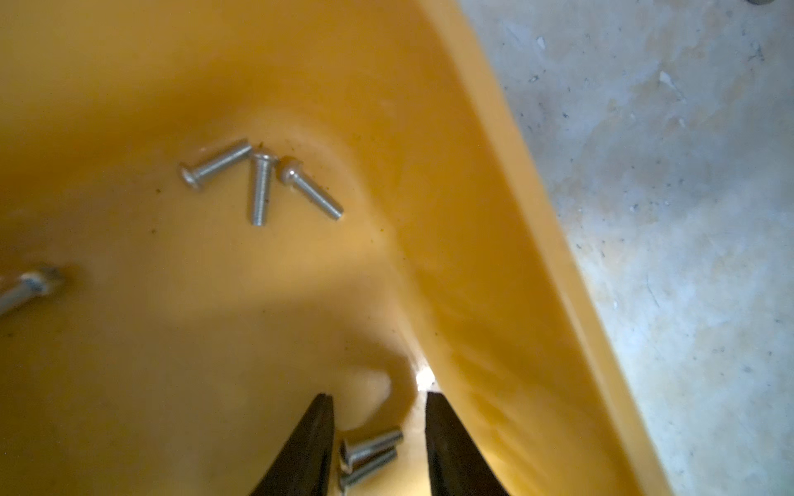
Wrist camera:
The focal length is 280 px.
Operator: distance from fingertips to the screw @ 290,174?
Robot: Approx. 82 mm.
